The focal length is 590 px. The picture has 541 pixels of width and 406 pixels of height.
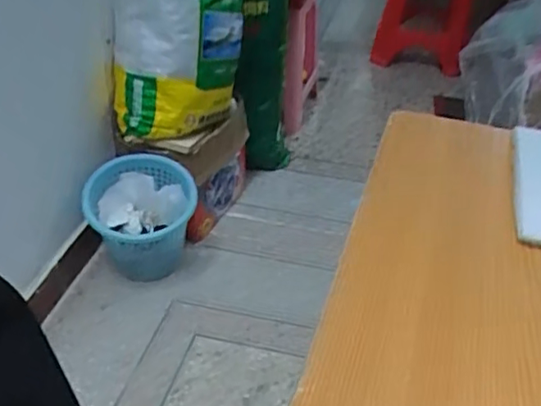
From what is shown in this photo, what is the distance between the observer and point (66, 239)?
153.4 cm

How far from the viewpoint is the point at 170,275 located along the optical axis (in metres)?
1.709

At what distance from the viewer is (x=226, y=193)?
1996 millimetres

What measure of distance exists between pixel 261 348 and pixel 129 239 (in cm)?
42.1

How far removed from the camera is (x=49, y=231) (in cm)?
158.8

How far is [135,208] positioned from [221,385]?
0.536m

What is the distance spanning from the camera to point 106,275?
167.1cm

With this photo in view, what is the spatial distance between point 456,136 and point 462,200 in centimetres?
9.4

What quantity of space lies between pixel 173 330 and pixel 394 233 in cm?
102.8

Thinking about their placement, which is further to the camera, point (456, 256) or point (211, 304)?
point (211, 304)

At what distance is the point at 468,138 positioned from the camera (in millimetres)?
648

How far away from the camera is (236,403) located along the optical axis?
4.251ft

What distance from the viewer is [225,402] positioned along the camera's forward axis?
129.4 cm

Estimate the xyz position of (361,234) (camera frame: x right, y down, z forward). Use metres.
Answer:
(0.093, 0.032, 0.602)

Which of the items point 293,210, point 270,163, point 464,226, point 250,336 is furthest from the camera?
point 270,163

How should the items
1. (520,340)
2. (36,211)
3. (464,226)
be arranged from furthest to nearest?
(36,211), (464,226), (520,340)

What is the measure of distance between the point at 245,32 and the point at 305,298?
82.8 centimetres

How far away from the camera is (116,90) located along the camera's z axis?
1614mm

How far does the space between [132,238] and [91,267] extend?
281 millimetres

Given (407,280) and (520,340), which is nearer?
(520,340)

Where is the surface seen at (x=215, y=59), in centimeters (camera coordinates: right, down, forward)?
(-16.3, -43.0, 178.6)

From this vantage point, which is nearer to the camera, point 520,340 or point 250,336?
point 520,340

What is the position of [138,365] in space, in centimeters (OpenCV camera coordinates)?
(-32.1, 39.4, 144.5)
